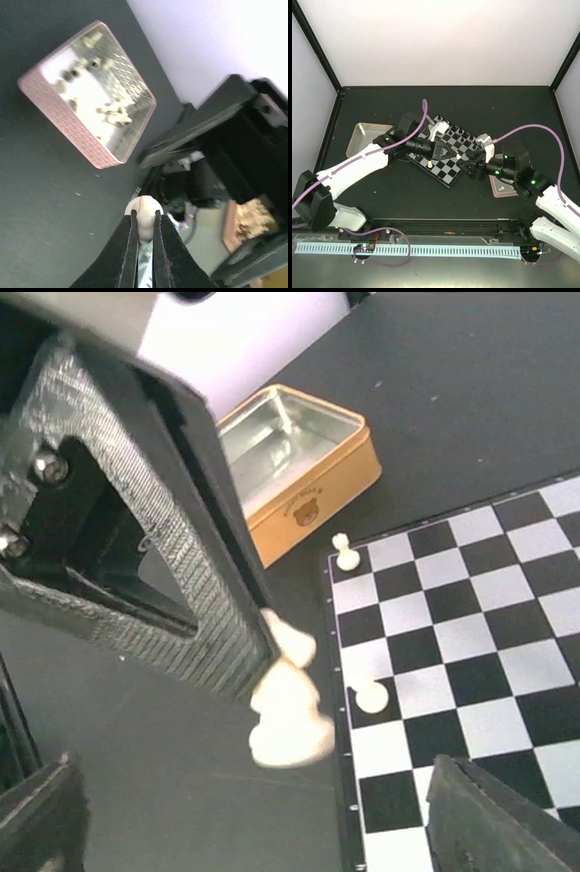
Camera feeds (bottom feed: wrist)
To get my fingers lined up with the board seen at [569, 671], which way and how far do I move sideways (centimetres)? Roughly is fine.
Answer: Right 18 centimetres
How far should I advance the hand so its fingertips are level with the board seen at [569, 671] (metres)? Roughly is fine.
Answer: 0.17 metres
